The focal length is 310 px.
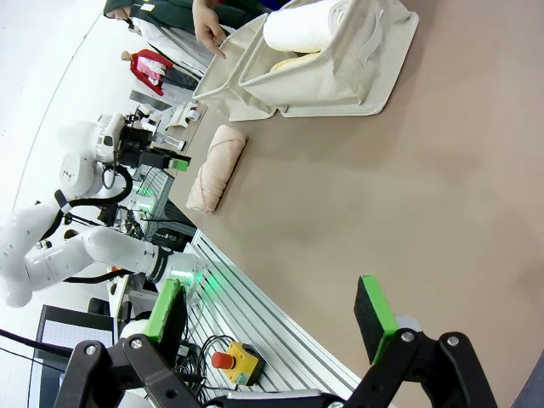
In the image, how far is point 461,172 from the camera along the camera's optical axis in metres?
0.281

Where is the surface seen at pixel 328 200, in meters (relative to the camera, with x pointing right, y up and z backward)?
(0.080, 0.015, -0.435)

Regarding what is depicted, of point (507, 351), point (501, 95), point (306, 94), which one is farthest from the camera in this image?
point (306, 94)

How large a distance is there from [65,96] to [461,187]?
4.712 metres

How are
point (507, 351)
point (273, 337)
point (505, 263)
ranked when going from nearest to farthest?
point (507, 351) < point (505, 263) < point (273, 337)

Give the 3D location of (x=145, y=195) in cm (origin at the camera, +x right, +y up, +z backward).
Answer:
(-101.2, 11.5, -227.3)

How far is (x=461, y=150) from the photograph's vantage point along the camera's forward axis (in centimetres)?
28.7

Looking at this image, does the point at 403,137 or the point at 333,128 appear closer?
the point at 403,137

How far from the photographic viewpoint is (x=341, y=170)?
0.436m

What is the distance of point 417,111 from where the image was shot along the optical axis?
35.2cm

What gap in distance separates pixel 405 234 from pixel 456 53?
0.260 m

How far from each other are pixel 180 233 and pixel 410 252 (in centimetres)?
212.6

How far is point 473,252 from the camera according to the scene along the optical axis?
244mm

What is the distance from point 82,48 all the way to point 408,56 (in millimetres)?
4673

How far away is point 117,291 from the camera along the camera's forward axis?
89.41 inches

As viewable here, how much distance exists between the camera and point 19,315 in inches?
126.43

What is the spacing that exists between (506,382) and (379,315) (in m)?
0.200

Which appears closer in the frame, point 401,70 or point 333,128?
point 401,70

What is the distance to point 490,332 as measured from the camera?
0.663 ft

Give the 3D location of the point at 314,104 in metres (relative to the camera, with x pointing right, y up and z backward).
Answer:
(0.067, 0.172, -0.473)

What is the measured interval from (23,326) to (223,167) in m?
4.864

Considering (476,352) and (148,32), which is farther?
(148,32)

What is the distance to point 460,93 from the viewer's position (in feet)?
0.997
